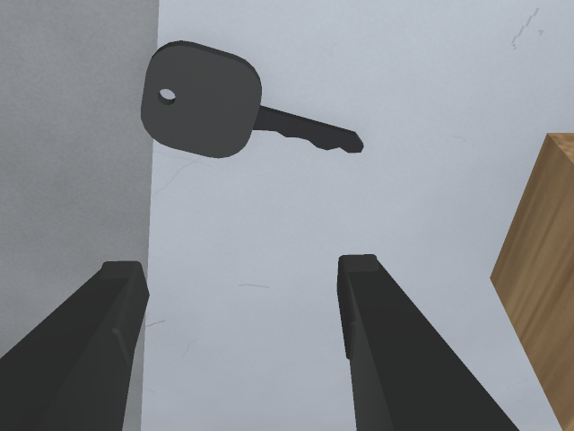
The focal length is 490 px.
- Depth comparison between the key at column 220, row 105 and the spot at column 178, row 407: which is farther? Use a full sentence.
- Measured from the camera, the farther of the key at column 220, row 105 and the spot at column 178, row 407 is the spot at column 178, row 407.
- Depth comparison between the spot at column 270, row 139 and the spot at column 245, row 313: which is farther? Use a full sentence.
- Measured from the camera, the farther of the spot at column 270, row 139 and the spot at column 245, row 313 is the spot at column 245, row 313.
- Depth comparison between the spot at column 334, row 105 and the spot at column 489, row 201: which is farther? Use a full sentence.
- Measured from the camera, the farther of the spot at column 334, row 105 and the spot at column 489, row 201 is the spot at column 489, row 201.
